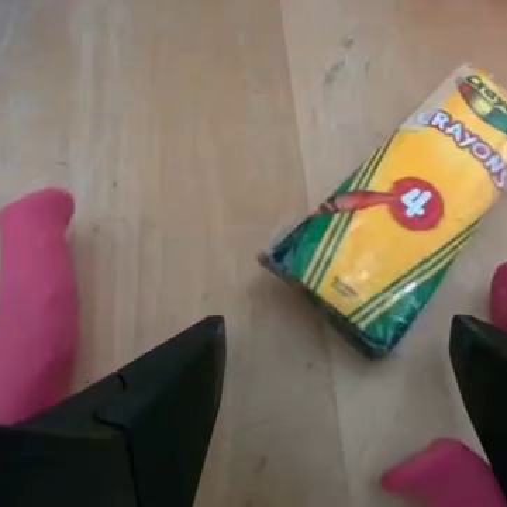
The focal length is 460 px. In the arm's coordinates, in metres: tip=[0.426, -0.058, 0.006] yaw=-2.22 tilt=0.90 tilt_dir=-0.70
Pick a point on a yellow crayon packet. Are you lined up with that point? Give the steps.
Yellow crayon packet: pixel (406, 211)
Going straight down, the gripper lands at: (338, 331)
Offset right in the image: about 0.017 m
Offset up in the image: about 0.028 m
Image right, in the arm's axes = (cos(yaw), sin(yaw)) = (cos(-2.22), sin(-2.22)) = (-0.605, -0.797)
Image up, in the arm's axes = (-sin(yaw), cos(yaw)) = (0.797, -0.605)
Move = offset right * image right + offset up * image up = 0.017 * (-0.605, -0.797) + 0.028 * (0.797, -0.605) = (0.012, -0.030) m
Target = tip + move = (0.426, -0.058) + (0.012, -0.030) = (0.438, -0.088) m
Distance to move = sqrt(0.012^2 + (-0.030)^2) = 0.032 m
Lined up (within 0.02 m)? 0.032 >= 0.02, so no
